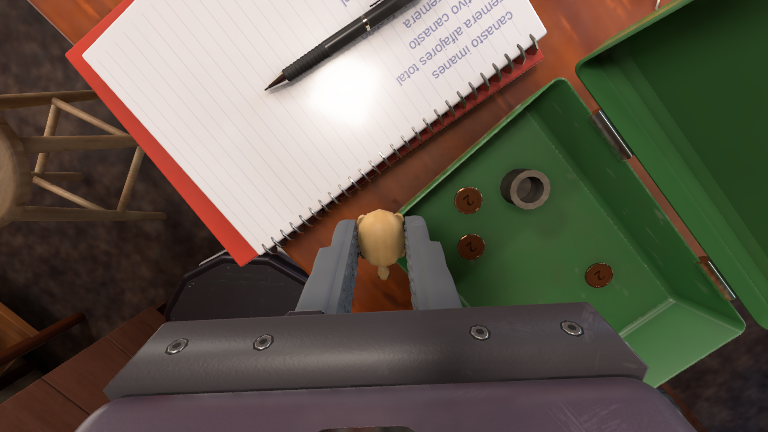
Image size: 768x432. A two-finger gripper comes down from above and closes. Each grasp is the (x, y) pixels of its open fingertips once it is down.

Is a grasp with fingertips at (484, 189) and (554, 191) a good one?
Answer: Yes

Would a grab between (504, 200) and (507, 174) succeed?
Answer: No

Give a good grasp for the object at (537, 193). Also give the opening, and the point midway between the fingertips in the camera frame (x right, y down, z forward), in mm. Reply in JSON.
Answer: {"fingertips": [[510, 217], [529, 156]], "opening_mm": 53, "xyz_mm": [116, -24, 251]}

